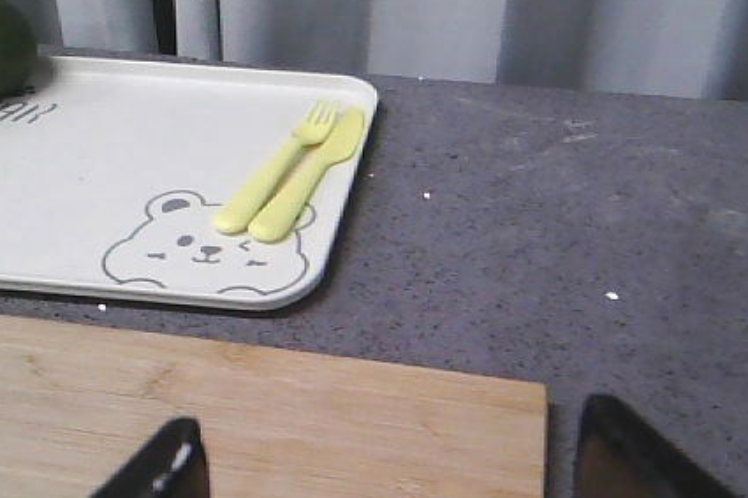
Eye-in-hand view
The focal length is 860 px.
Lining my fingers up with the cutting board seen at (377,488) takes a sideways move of 0.6 centimeters left.
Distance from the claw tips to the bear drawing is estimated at 39.2 centimeters.
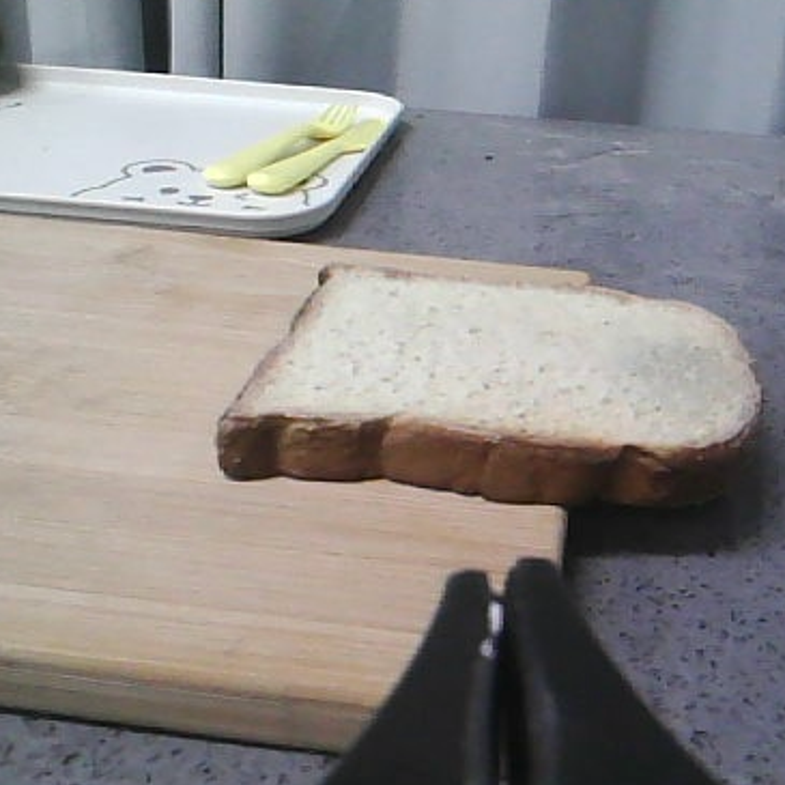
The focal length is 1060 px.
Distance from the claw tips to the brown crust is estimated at 14.5 centimeters.
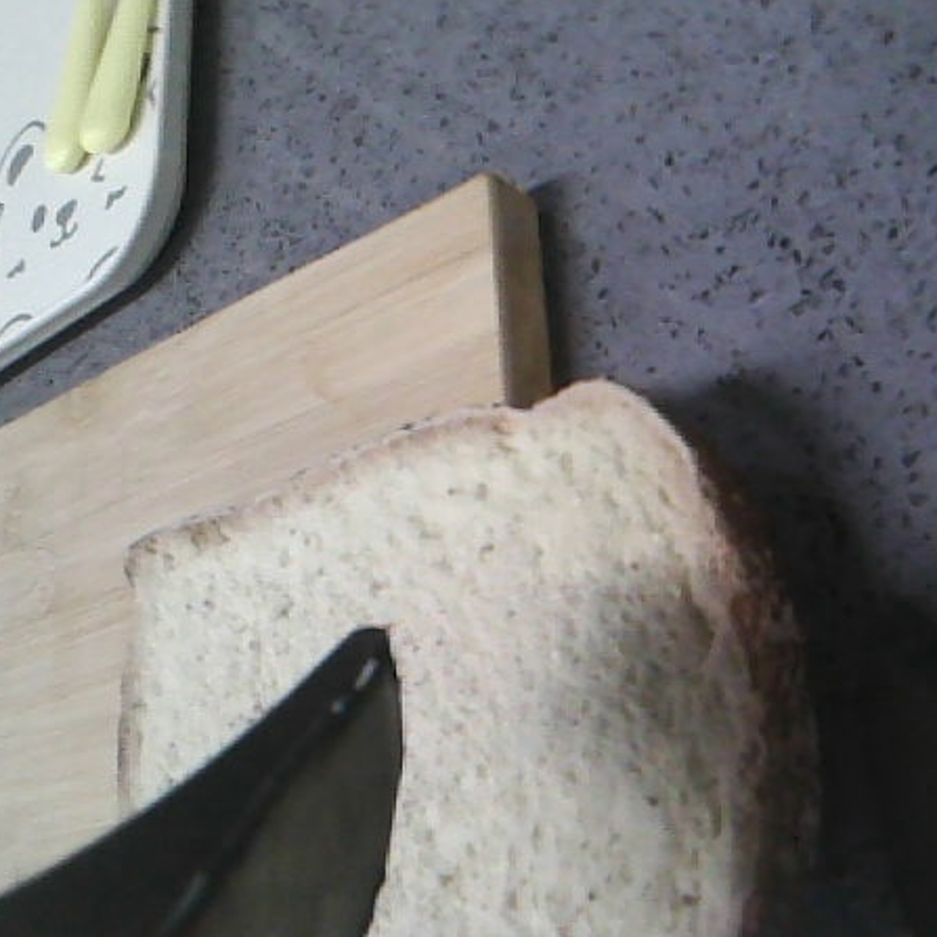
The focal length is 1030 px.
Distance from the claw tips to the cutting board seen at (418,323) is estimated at 12.2 centimeters.
